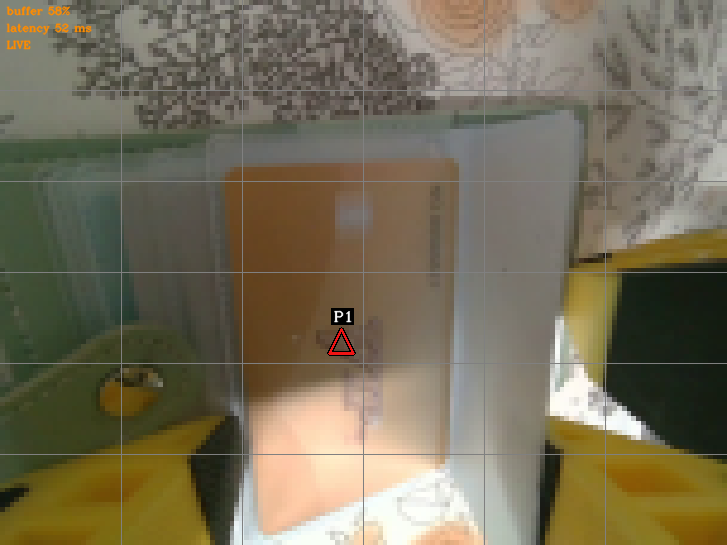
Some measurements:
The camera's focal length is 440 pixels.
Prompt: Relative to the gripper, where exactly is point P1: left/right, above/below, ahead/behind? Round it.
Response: Looks like 0.01 meters to the left, 0.01 meters up and 0.02 meters forward.

